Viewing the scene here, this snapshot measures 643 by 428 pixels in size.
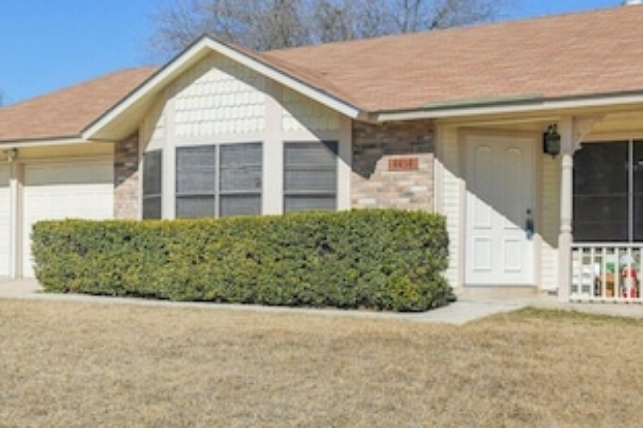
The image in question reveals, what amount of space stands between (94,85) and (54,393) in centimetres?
1330

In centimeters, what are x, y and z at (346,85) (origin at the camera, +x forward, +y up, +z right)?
(1294, 209, 40)

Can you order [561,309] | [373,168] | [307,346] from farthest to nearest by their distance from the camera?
[373,168] > [561,309] > [307,346]

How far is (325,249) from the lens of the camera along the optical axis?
34.6 feet

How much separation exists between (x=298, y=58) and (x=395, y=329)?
9.19m

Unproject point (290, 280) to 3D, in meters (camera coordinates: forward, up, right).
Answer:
(10.73, -0.90, -0.43)

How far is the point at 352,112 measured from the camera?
37.4 ft

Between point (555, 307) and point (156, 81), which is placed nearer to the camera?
point (555, 307)

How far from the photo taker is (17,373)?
21.9ft

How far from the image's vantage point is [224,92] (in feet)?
42.2

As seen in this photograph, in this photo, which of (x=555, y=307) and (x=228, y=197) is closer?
(x=555, y=307)

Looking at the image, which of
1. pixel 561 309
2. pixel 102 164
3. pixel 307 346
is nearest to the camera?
pixel 307 346

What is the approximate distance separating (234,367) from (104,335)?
2.20 m

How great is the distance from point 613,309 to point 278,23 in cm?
2604

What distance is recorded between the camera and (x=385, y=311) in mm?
10141

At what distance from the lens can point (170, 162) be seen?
13.2m

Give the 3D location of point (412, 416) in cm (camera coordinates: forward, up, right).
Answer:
(537, -138, 62)

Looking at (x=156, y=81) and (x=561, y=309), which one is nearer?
(x=561, y=309)

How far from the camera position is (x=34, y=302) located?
37.1 feet

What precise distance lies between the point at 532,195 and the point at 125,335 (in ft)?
22.2

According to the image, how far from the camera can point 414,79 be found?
12.8 meters

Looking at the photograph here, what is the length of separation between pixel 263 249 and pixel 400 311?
2.13 meters

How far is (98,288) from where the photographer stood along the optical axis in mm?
12535
